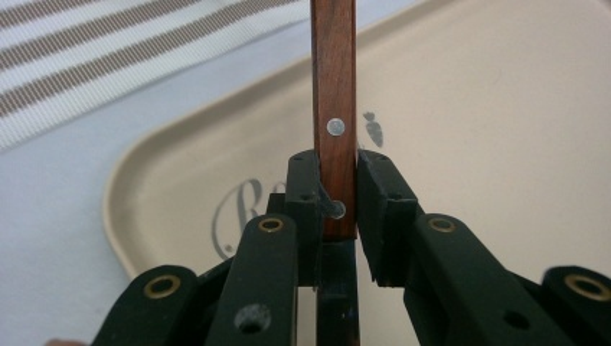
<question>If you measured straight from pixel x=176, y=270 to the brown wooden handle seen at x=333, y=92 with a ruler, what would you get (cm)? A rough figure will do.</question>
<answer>6</answer>
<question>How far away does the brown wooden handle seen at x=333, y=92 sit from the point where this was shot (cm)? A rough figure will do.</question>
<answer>9</answer>
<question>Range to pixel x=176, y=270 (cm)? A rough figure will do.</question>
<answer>6</answer>
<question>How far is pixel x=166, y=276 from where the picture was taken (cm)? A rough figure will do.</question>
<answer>6</answer>
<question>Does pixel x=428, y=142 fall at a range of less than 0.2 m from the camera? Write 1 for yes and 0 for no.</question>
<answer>1</answer>
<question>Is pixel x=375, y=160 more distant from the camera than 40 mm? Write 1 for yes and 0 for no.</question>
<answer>1</answer>
